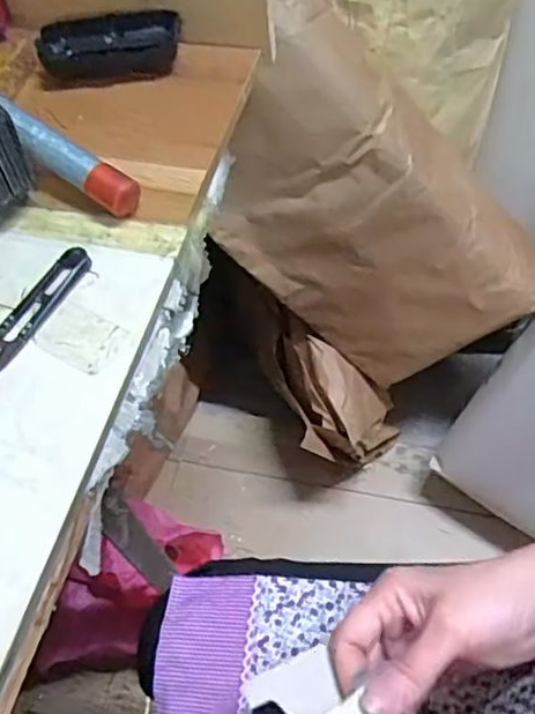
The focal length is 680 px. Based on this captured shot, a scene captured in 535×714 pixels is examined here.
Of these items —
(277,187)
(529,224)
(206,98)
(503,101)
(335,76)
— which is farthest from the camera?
(529,224)

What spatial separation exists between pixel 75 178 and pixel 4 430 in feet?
0.571

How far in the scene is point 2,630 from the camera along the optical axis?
0.319 m

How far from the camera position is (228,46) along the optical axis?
1.771 ft

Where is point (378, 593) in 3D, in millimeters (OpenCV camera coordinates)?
(57, 122, 350)

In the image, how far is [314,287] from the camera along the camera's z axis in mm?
853

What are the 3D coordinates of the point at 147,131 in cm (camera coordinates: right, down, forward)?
(-8.9, -16.7, 50.5)

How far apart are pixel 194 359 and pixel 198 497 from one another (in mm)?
215

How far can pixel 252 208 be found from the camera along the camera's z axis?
31.59 inches

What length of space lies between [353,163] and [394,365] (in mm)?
300

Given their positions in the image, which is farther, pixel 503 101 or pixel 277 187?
pixel 503 101

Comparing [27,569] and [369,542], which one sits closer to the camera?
[27,569]

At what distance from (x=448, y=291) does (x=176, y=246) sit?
484 mm

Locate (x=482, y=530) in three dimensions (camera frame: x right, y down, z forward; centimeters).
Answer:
(32.0, 25.9, 100.7)

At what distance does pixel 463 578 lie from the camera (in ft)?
1.126

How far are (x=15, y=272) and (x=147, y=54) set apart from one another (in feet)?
0.723

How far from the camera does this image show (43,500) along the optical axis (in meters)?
0.354

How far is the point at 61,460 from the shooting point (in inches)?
14.41

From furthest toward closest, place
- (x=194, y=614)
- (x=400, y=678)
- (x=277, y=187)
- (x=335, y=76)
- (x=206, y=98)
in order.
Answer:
(x=277, y=187)
(x=335, y=76)
(x=206, y=98)
(x=194, y=614)
(x=400, y=678)

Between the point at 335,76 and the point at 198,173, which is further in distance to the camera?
the point at 335,76

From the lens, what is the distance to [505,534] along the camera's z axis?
0.997 metres

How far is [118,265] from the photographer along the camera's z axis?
43.3 centimetres

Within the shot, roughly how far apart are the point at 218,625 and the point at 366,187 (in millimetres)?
494
